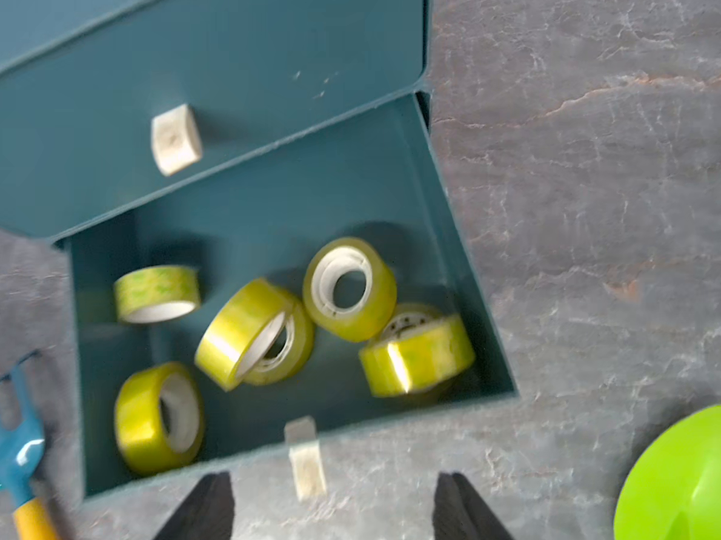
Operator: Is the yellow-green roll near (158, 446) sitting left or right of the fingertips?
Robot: left
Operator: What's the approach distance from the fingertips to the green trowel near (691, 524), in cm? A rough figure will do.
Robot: 8
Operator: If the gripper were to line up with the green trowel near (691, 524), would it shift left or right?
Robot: right
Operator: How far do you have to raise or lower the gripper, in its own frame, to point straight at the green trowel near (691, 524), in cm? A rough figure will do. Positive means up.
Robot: -13
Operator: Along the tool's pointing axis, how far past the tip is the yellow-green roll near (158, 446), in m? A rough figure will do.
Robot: 0.07
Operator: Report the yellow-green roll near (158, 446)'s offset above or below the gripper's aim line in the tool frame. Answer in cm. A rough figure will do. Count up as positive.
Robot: -7
